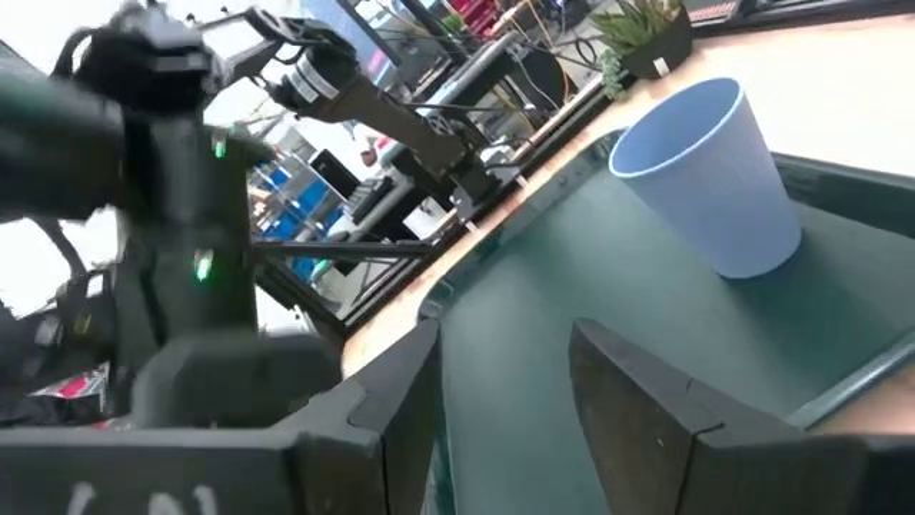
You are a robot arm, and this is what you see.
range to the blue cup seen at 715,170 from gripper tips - 20 cm
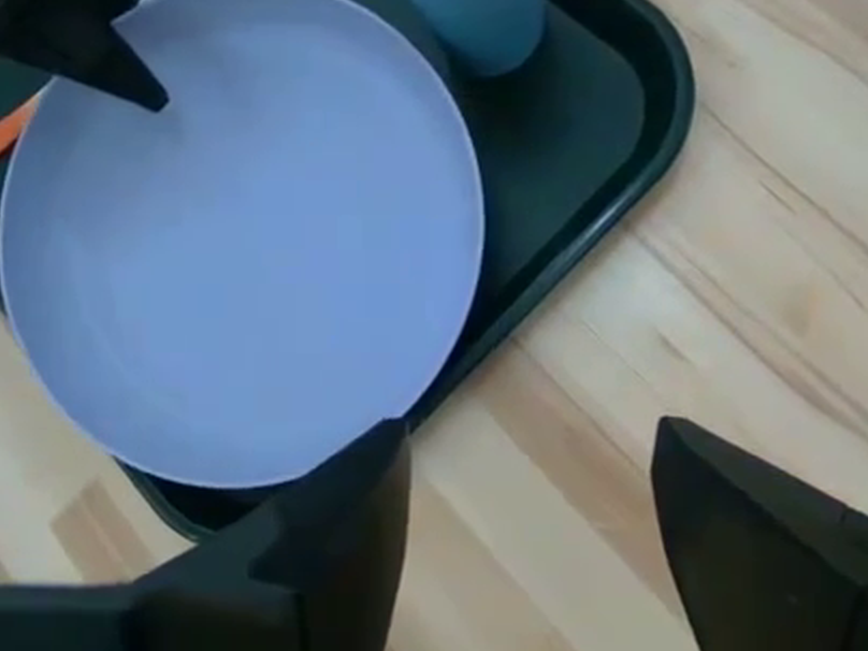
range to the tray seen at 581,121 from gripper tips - 30 cm
